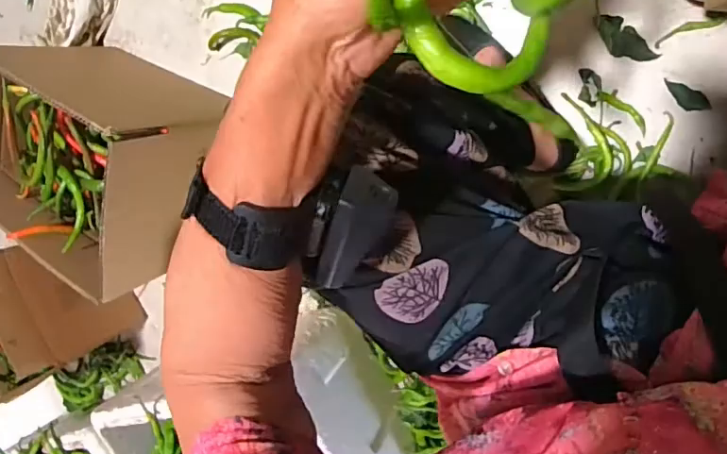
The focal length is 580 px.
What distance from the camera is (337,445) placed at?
0.686 meters

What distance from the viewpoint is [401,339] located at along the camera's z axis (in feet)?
1.450

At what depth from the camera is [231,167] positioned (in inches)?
11.08

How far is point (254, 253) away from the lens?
29.3cm

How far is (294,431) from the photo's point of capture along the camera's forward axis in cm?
32.7

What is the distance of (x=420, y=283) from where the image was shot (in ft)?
1.299

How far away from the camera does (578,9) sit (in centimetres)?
63.7

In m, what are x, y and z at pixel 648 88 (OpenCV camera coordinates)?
(0.350, -0.165, 0.640)

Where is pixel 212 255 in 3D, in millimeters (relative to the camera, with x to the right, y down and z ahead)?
(-80, 18, 299)

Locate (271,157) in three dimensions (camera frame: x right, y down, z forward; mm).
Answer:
(-44, -31, 276)

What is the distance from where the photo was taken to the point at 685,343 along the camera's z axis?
0.334 meters

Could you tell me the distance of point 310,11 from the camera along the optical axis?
0.776 ft
